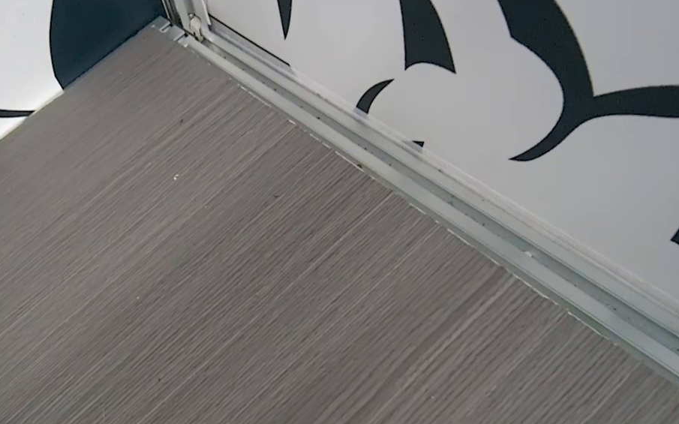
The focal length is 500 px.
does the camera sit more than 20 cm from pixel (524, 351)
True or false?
true
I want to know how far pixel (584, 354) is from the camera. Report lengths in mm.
286 mm
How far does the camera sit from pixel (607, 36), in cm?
28.8 cm
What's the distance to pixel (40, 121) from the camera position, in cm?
46.1 cm
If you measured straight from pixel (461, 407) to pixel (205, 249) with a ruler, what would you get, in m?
0.190 m
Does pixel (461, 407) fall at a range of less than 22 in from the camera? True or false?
true
